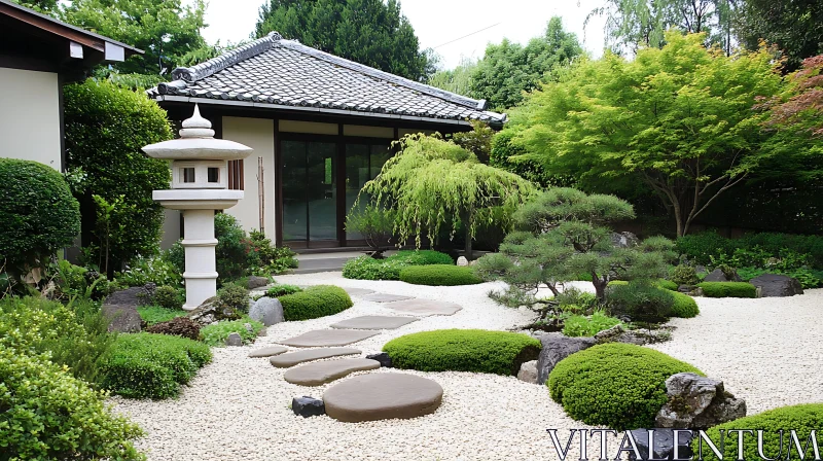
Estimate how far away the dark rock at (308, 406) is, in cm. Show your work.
Edge pixels: (291, 409), (323, 403)
True size ≈ 20.8 cm
Size in the image = √((323 − 291)² + (409 − 403)²) = 33 px
Focal length ≈ 640 px
Depth = focal length × true size / size in the image = 640 × 20.8 / 33 = 403.4 cm
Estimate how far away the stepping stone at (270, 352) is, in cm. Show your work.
Edge pixels: (247, 355), (288, 348)
True size ≈ 36.2 cm
Size in the image = √((288 − 247)² + (355 − 348)²) = 42 px
Depth = focal length × true size / size in the image = 640 × 36.2 / 42 = 551.6 cm
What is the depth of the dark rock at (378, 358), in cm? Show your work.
Edge pixels: (365, 357), (391, 360)
True size ≈ 21.8 cm
Size in the image = √((391 − 365)² + (360 − 357)²) = 26 px
Depth = focal length × true size / size in the image = 640 × 21.8 / 26 = 536.6 cm
